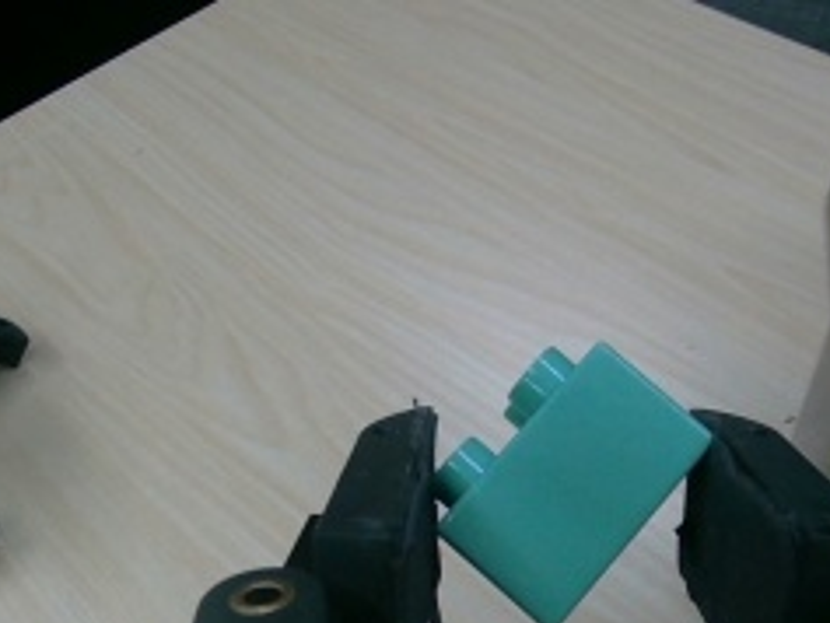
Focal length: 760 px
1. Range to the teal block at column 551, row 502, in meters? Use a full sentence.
Seen from the camera, the teal block at column 551, row 502 lies at a depth of 0.085 meters.
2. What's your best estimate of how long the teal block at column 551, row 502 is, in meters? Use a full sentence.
In real life, the teal block at column 551, row 502 is about 0.028 meters long.
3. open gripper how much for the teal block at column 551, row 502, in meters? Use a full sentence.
In reality, the teal block at column 551, row 502 is 0.017 meters wide.
